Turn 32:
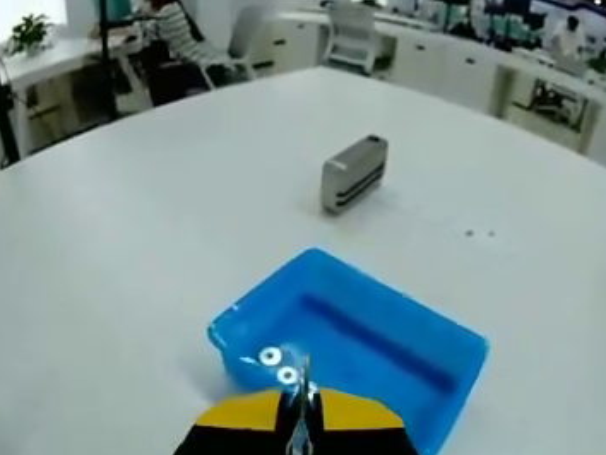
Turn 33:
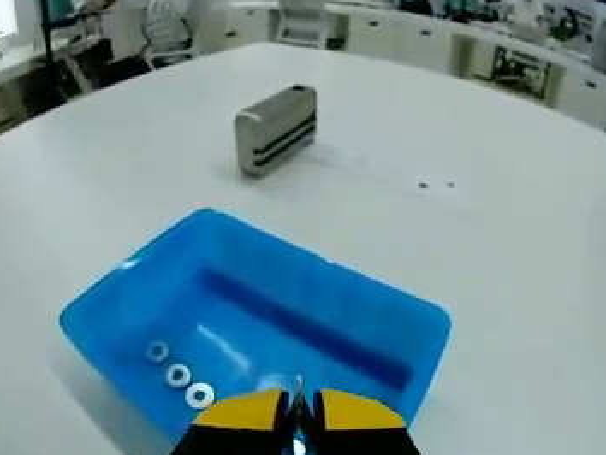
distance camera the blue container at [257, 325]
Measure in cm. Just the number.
22
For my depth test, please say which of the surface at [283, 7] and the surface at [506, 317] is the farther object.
surface at [283, 7]
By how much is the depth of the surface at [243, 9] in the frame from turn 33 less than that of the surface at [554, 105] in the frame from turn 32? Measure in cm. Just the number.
79
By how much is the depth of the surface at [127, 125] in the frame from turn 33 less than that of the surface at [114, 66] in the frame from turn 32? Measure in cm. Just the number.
137
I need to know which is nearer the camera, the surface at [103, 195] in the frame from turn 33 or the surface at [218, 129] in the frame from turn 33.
surface at [103, 195] in the frame from turn 33
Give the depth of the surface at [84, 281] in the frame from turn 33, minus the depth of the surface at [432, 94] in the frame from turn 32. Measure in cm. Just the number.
-219
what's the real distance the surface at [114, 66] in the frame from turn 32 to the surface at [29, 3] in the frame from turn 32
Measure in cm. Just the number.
250
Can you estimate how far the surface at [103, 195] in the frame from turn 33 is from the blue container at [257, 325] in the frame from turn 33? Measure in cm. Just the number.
23
